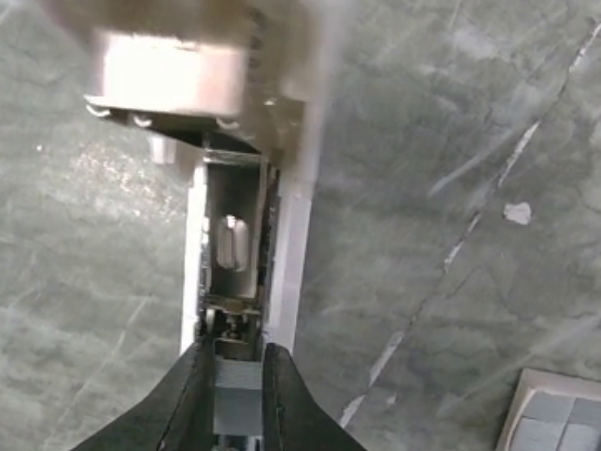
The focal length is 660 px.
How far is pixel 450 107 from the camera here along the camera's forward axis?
0.163m

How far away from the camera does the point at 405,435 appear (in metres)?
0.186

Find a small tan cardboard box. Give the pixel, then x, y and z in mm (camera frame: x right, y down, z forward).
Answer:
(516, 433), at (59, 57, 177)

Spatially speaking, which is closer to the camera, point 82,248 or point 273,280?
point 273,280

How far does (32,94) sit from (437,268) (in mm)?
112

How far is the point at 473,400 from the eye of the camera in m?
0.183

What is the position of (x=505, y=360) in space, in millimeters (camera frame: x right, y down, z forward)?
(55, 37, 179)

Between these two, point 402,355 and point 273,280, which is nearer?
point 273,280

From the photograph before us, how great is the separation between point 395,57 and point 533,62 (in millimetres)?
32

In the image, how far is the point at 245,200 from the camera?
135 millimetres

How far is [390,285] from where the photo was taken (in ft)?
0.572

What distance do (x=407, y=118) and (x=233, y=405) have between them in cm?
8.0

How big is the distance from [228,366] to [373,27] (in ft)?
0.281

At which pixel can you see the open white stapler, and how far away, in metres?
[238,252], 0.137 metres

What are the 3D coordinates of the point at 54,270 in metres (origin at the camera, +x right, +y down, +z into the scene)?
(-0.067, 0.012, 0.175)

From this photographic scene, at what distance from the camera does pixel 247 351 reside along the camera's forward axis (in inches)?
5.82

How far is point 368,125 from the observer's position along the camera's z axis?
164mm

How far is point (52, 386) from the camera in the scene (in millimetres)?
185
